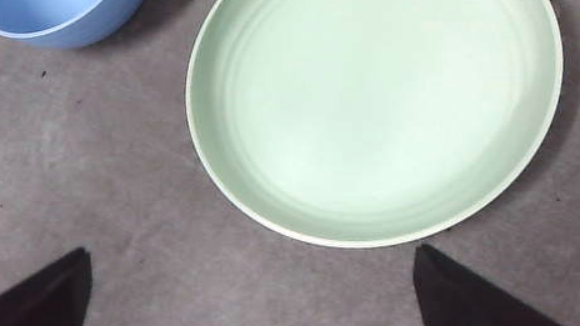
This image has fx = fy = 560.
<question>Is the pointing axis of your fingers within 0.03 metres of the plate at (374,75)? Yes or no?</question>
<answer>no</answer>
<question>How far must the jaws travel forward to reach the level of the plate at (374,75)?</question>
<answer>~208 millimetres</answer>
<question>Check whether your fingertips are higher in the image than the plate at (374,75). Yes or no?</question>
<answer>no</answer>
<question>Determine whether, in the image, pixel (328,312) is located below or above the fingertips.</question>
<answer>below</answer>
